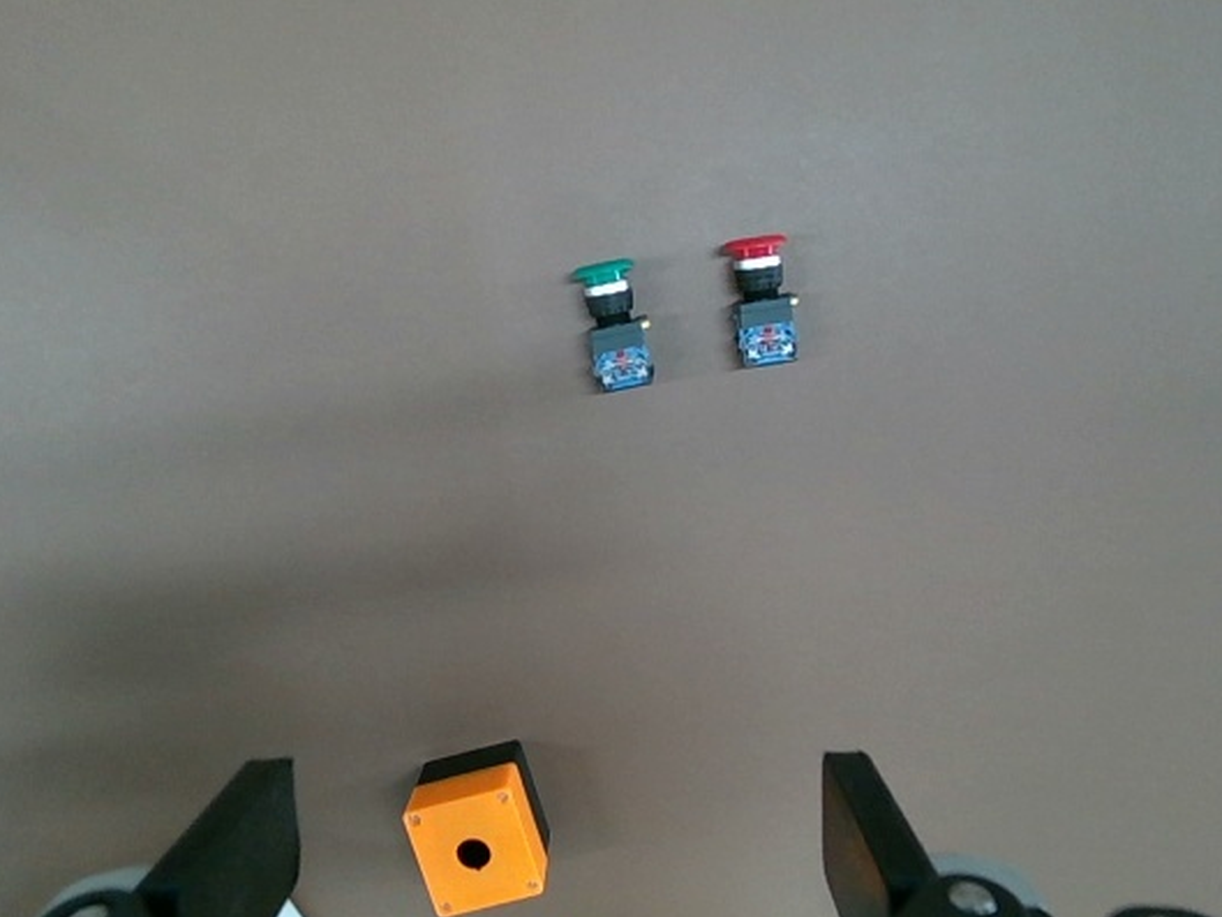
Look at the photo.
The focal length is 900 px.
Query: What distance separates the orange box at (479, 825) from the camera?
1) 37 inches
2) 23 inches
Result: 2
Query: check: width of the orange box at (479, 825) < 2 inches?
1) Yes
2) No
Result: 2
